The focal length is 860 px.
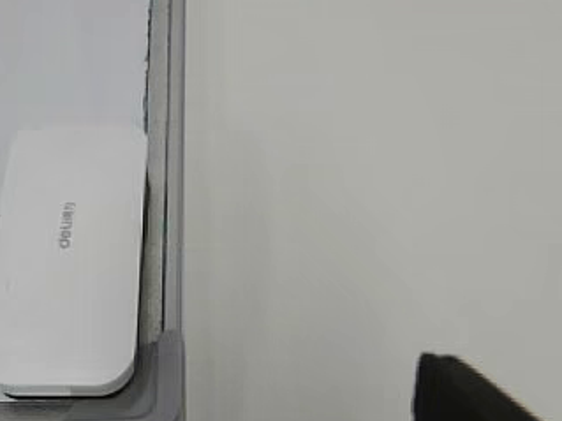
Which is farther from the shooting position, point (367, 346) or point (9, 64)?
point (9, 64)

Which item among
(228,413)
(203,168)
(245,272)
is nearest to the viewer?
(228,413)

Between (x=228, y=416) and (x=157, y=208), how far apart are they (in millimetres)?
99

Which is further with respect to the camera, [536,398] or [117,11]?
[117,11]

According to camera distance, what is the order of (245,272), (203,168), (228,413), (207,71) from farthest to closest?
(207,71), (203,168), (245,272), (228,413)

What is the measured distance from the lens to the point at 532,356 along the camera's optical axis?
14.03 inches

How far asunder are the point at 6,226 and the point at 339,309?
14.3cm

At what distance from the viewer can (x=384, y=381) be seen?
346 millimetres

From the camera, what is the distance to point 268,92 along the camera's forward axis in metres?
0.437

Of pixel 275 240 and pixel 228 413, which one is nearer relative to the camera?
pixel 228 413

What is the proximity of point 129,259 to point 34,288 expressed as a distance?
0.129 feet

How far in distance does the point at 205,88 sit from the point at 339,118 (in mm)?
69

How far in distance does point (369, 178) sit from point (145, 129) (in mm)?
108

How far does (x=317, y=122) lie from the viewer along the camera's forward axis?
1.399ft

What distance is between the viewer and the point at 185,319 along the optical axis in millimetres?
356

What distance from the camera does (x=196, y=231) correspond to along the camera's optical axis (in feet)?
1.256

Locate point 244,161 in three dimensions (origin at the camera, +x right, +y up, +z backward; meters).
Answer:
(-0.017, 0.023, -0.409)

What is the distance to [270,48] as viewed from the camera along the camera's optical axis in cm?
45.6

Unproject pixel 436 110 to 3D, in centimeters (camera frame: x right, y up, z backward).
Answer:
(7.5, 4.9, -43.5)

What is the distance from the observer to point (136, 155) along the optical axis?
0.381 metres

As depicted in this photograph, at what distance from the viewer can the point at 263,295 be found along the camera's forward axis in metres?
0.366

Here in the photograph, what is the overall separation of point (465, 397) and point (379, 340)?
0.826 ft

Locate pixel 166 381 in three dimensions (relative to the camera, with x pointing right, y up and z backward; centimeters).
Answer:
(-4.4, -6.5, -32.6)
